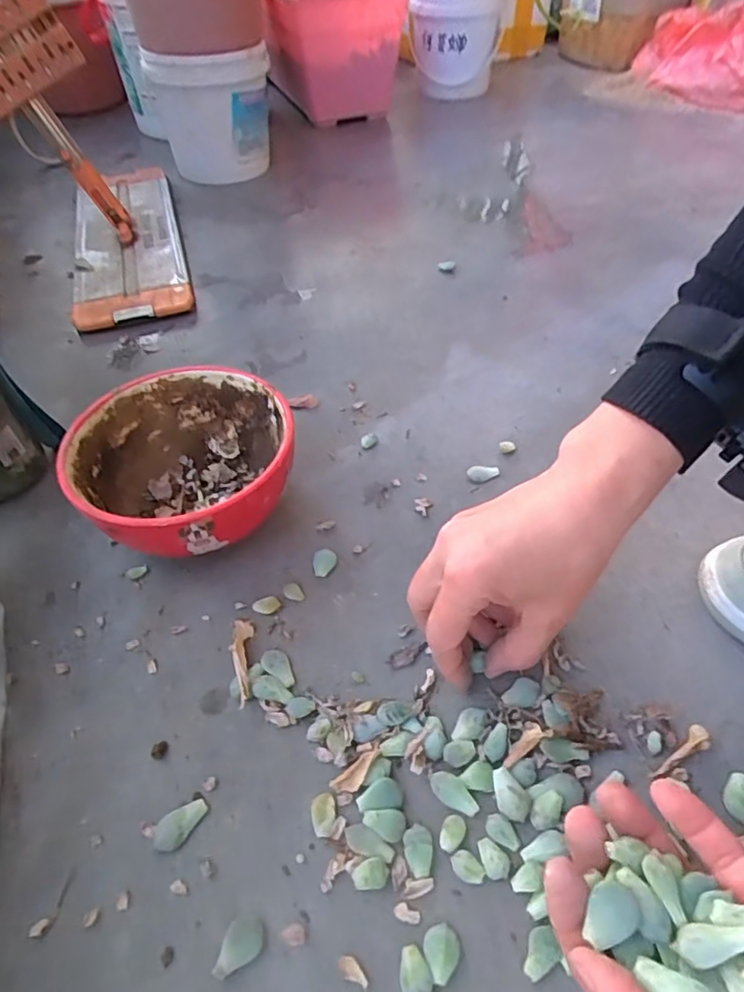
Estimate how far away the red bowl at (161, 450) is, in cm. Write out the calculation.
Edges: (56, 461), (293, 461)
Real size ≈ 16.1 cm
Size in the image = 293 − 56 = 237 px
Focal length ≈ 590 px
Distance from the camera = focal length × real size / size in the image = 590 × 16.1 / 237 = 40.1 cm
